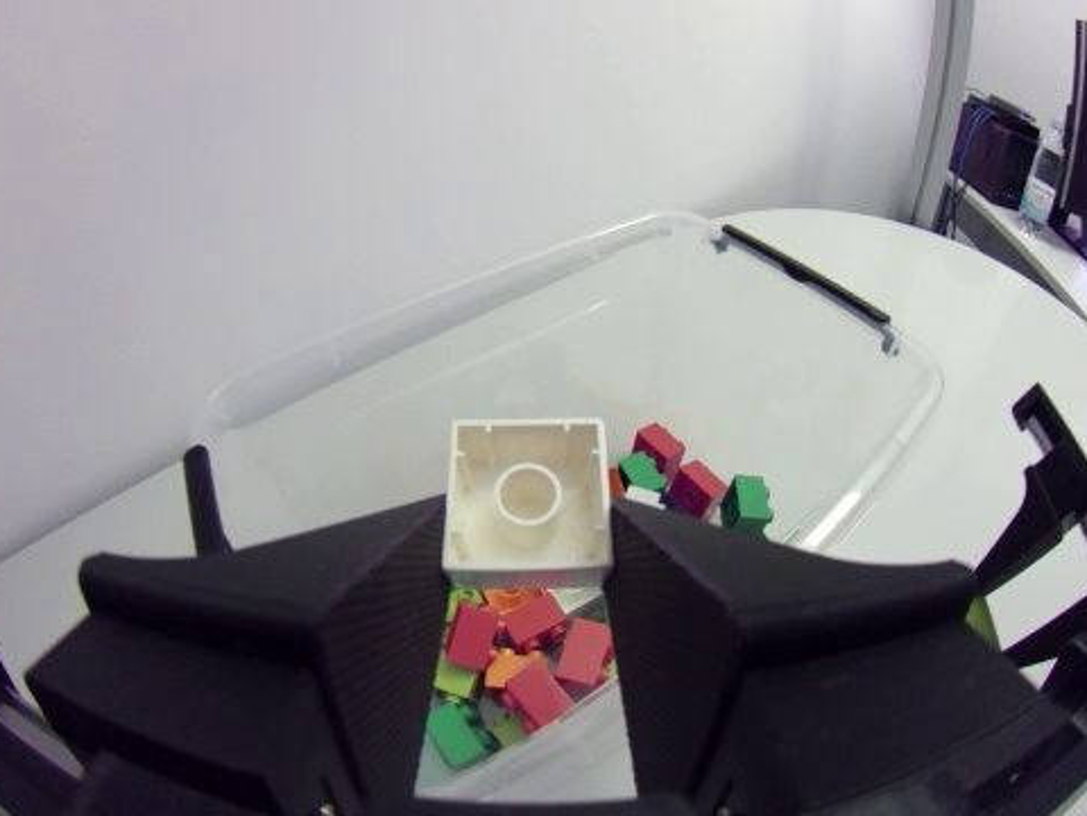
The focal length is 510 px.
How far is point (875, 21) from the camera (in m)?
0.70
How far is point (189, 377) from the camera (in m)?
0.38
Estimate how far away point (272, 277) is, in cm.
38.7
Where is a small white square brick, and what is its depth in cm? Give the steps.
Pixel: (528, 481)
Opposite edges: (527, 420), (527, 572)
Span in the image = 572 - 420 = 152 px
Actual span ≈ 2.9 cm
Depth = focal length × actual span / span in the image = 510 × 2.9 / 152 = 9.7 cm
